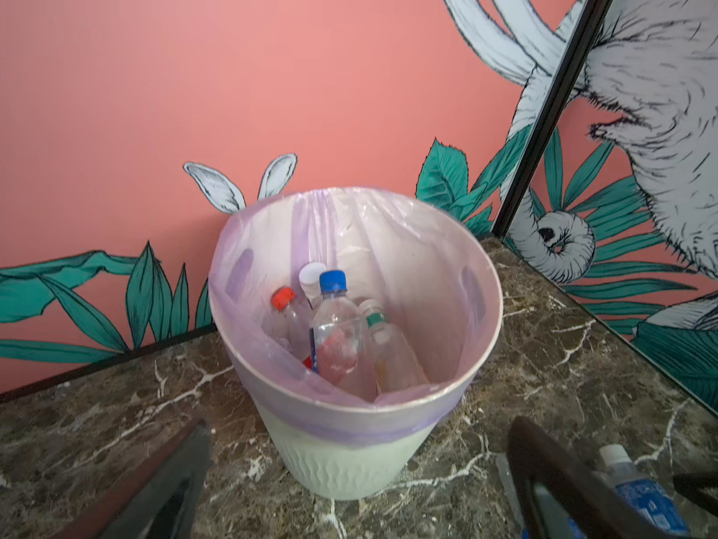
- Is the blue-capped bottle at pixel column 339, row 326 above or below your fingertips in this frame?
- Above
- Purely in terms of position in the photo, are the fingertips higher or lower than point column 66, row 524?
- Higher
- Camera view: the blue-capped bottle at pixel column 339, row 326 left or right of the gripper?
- Left
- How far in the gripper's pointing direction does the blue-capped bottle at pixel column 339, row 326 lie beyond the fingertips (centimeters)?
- 20.7 centimeters
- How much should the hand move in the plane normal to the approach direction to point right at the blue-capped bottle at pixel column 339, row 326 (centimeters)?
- Left: 1.6 centimeters, down: 12.4 centimeters
